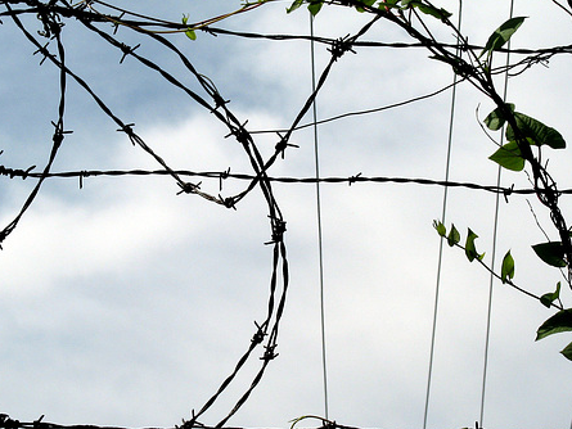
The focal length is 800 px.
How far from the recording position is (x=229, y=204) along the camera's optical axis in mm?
2054

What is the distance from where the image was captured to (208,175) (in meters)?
2.20

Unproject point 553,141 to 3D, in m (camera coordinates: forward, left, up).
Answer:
(1.98, -0.66, 0.18)

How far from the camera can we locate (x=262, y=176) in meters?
2.09

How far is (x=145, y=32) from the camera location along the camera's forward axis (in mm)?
2137

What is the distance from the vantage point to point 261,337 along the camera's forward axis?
6.52ft

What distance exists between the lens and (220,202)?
6.71ft

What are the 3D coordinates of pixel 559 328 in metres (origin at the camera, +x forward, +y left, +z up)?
(1.89, -0.64, -0.27)

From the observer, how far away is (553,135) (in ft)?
6.49

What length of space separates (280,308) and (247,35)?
75 cm

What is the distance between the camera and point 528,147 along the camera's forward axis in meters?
1.99

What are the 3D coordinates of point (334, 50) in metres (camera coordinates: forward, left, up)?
(2.16, -0.13, 0.44)

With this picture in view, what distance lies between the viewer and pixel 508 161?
79.2 inches
